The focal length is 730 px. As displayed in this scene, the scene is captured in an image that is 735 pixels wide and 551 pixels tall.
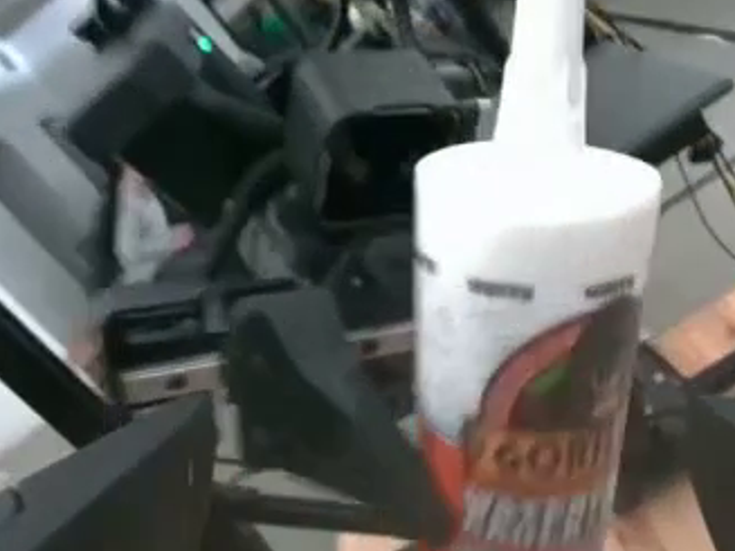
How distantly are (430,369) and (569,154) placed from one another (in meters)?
0.053

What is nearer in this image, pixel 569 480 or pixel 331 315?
pixel 569 480

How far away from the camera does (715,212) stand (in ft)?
8.022

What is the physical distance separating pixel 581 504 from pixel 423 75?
0.141m

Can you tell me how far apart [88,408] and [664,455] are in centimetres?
49.9

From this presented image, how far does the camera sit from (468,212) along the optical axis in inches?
5.42

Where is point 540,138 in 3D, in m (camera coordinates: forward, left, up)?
(0.144, -0.034, 0.027)

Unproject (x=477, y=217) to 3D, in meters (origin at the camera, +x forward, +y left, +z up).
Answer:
(0.137, -0.021, 0.011)

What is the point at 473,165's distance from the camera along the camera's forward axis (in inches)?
5.71

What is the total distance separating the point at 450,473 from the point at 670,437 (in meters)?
0.545

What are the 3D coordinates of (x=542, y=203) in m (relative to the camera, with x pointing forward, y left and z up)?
(0.133, -0.032, 0.013)

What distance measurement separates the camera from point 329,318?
203 millimetres

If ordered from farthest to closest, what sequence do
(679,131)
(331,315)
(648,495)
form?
(679,131) → (648,495) → (331,315)

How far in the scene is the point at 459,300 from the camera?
0.464ft

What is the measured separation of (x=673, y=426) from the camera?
631 millimetres

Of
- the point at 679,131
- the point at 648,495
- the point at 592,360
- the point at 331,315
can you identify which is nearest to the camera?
the point at 592,360

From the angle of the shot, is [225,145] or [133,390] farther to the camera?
[225,145]

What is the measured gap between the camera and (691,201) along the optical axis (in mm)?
2617

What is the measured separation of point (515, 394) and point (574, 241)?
0.033m

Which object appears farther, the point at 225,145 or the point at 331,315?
the point at 225,145

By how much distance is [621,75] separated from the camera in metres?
1.088

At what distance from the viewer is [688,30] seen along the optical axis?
394.4 centimetres

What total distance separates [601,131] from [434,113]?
80.8 cm
